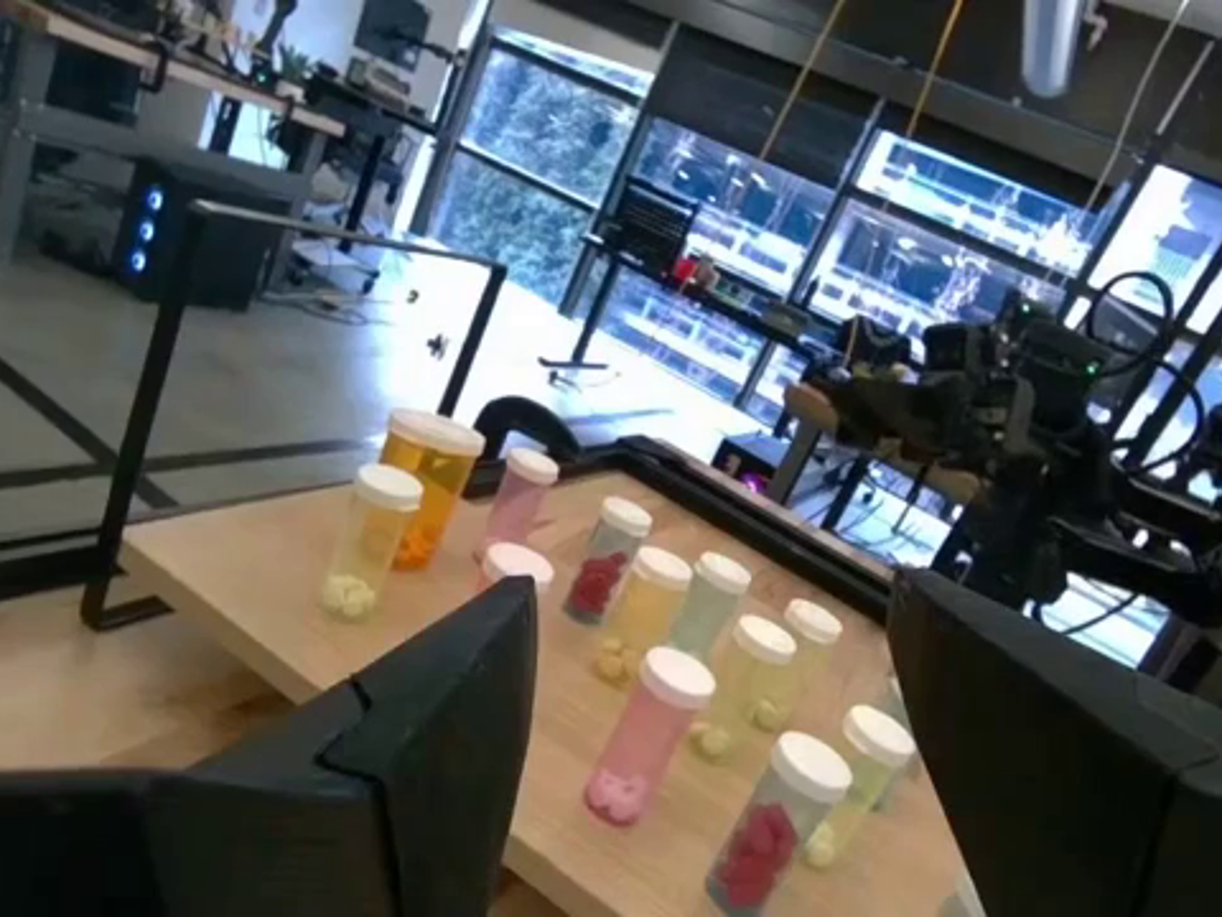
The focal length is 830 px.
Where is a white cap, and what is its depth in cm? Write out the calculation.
Pixel: (813, 767)
Opposite edges: (775, 749), (848, 786)
Size in pixels = sqrt((848 - 775)^2 + (786 - 749)^2) = 82 px
Actual size ≈ 2.7 cm
Distance from the camera = focal length * actual size / size in pixels = 830 * 2.7 / 82 = 27.3 cm
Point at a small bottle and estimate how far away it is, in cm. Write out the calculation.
Pixel: (670, 696)
Opposite edges: (606, 818), (687, 656)
Size in pixels = sqrt((687 - 606)^2 + (818 - 656)^2) = 181 px
Actual size ≈ 6.6 cm
Distance from the camera = focal length * actual size / size in pixels = 830 * 6.6 / 181 = 30.3 cm
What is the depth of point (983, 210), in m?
3.794
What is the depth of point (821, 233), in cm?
389.8
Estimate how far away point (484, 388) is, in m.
3.352
